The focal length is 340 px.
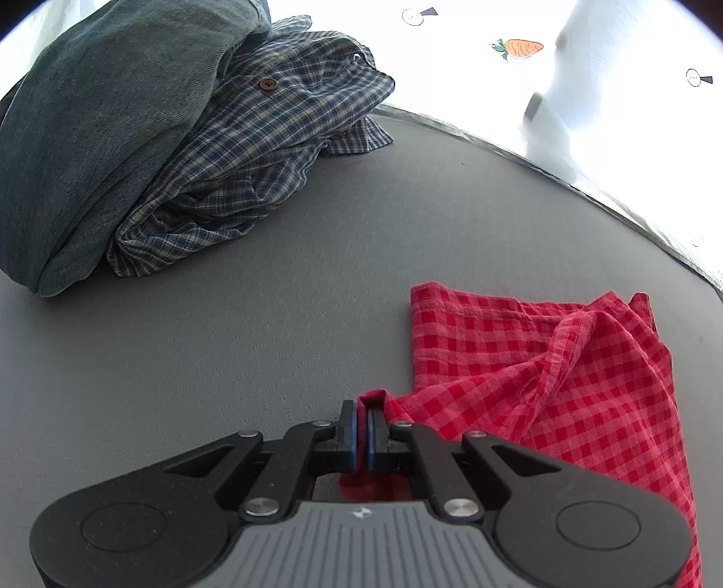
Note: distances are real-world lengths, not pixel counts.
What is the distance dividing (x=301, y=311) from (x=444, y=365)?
90 millimetres

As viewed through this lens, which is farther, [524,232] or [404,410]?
[524,232]

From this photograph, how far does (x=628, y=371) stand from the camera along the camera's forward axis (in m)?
0.18

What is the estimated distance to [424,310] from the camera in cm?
19.5

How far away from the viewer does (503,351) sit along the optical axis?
0.20 metres

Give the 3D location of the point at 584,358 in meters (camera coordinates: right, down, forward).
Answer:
(0.149, 0.019, 0.188)

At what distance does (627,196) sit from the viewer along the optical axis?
0.37 metres

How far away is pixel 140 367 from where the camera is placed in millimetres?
162

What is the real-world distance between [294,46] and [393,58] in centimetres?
21.5

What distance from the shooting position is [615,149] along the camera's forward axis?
0.33 m

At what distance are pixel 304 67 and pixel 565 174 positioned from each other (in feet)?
1.26

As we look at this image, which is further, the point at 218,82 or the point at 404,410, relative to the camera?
the point at 218,82

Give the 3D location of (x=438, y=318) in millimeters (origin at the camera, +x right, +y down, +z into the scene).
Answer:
(45, -6, 193)

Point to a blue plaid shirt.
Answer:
(253, 154)

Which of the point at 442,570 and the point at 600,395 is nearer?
the point at 442,570

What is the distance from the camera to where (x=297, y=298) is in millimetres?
207

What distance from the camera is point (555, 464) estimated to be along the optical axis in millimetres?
71

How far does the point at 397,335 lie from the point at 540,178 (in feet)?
1.18

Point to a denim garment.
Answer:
(100, 127)
